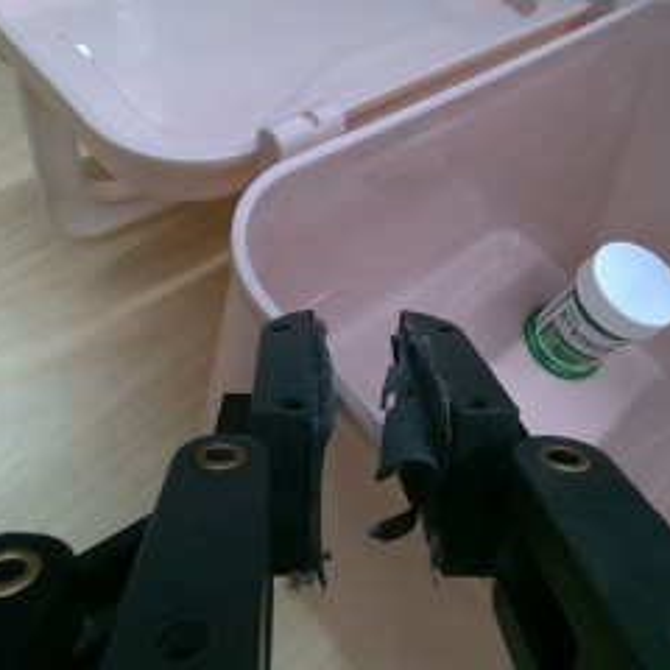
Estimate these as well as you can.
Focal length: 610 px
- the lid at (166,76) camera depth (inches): 7
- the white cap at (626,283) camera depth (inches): 9
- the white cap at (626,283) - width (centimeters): 4
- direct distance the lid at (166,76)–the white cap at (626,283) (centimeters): 19
